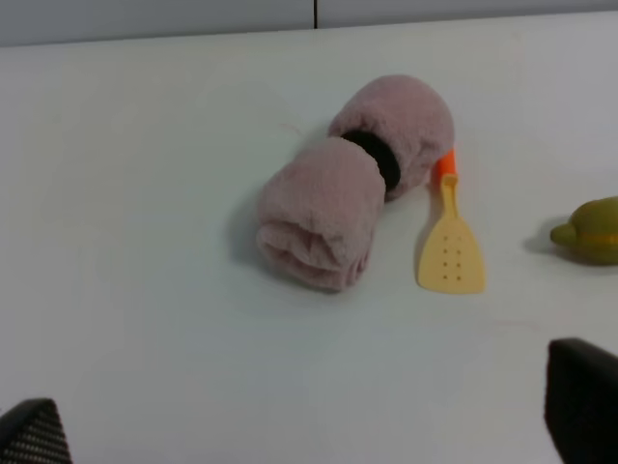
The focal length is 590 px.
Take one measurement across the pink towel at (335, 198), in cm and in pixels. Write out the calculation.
Real size ≈ 18.7 cm
Opposite edges: (285, 270), (418, 81)
Size in pixels = √((418 − 285)² + (270 − 81)²) = 231 px
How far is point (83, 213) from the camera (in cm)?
48.3
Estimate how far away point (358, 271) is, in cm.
41.6
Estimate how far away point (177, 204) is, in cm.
48.7
